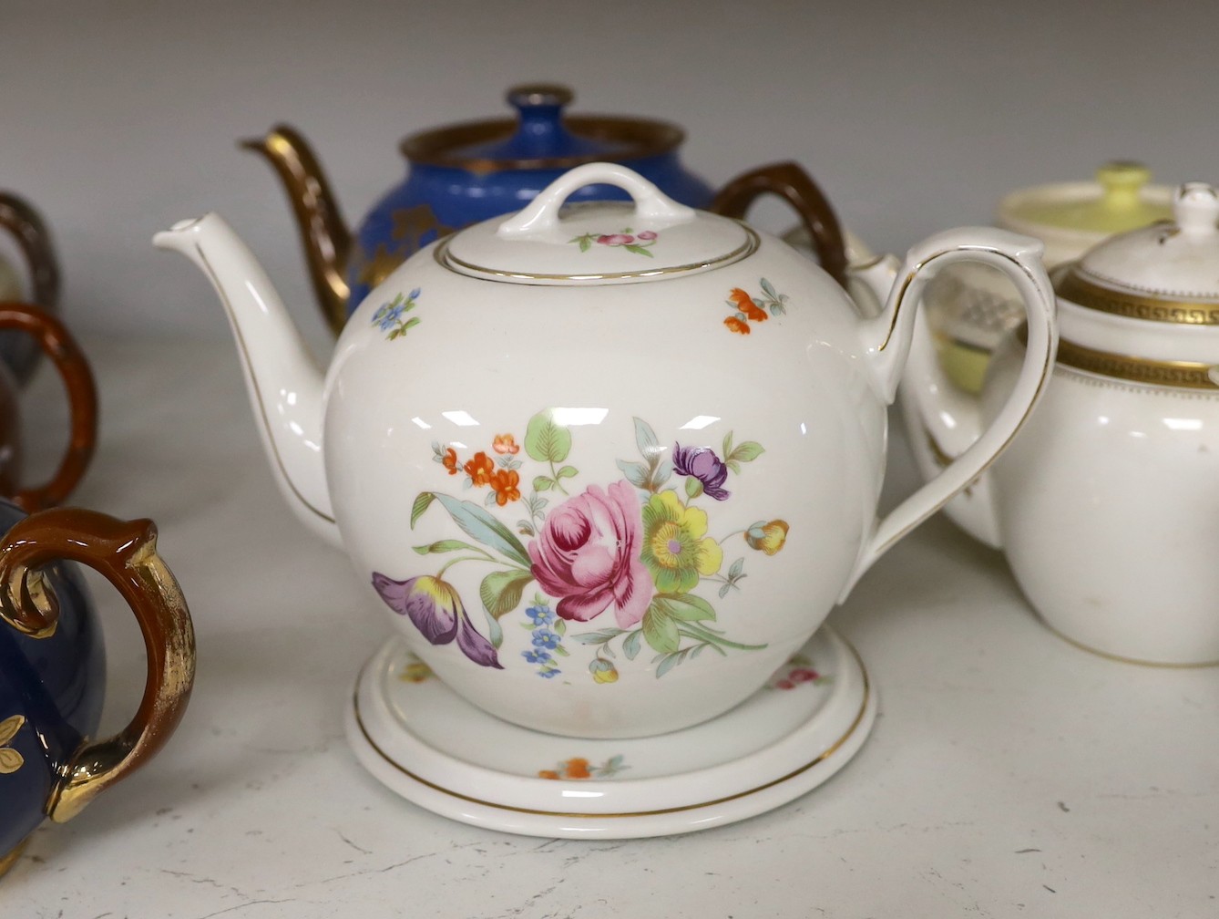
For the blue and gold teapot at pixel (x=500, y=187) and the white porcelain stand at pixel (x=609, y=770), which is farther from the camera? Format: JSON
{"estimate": "blue and gold teapot"}
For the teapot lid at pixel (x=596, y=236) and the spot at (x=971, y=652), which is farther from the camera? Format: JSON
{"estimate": "spot at (x=971, y=652)"}
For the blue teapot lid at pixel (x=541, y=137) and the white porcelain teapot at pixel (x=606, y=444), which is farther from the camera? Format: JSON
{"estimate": "blue teapot lid"}
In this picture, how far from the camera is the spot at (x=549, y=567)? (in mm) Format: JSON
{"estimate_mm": 542}
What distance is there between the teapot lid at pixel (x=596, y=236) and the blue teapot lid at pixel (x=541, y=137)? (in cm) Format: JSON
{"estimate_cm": 17.9}
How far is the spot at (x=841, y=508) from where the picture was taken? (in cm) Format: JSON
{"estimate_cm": 56.4}
